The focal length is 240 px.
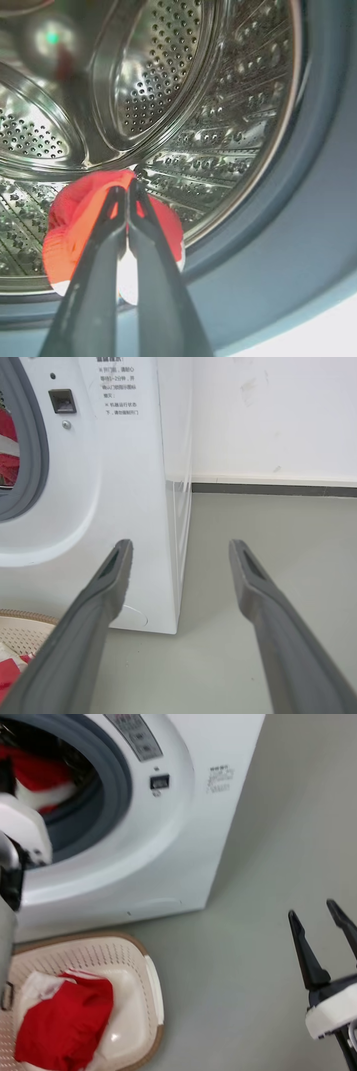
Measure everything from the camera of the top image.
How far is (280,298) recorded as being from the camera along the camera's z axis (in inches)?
7.08

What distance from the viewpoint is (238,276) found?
0.686 feet

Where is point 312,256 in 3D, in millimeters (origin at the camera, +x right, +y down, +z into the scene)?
(81, 48, 168)

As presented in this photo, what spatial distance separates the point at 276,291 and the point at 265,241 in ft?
0.114

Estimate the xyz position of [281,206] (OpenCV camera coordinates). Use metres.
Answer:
(0.073, 0.020, 0.192)

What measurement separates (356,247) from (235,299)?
0.096 m

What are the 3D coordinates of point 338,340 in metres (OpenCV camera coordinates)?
(0.129, 0.131, 0.221)

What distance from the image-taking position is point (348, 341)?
8.60 inches

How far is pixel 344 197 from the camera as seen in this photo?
0.149 m

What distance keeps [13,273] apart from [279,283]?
24.0 cm

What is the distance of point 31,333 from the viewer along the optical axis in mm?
193

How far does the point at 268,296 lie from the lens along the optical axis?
18.6 centimetres

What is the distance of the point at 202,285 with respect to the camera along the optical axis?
0.226 meters

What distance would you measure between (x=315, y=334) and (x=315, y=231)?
0.357ft

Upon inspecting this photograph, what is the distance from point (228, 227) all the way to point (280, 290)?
0.068m

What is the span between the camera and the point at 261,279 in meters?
0.195

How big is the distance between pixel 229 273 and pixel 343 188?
11.0 cm

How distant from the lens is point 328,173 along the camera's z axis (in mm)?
157
